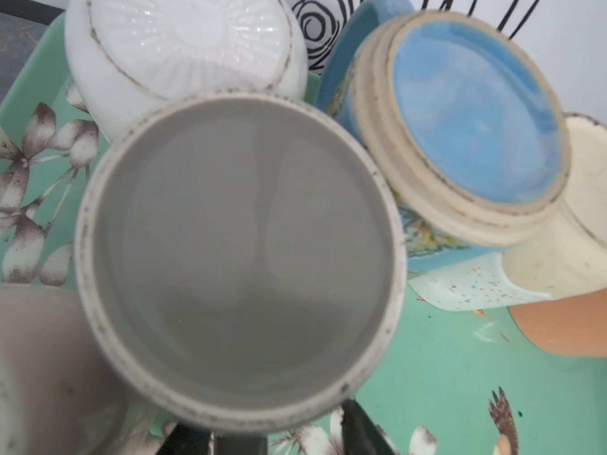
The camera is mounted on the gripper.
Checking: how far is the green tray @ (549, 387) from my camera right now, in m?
0.226 m

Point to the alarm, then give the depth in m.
Alarm not visible

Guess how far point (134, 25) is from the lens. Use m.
0.103 m

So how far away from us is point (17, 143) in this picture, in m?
0.152 m

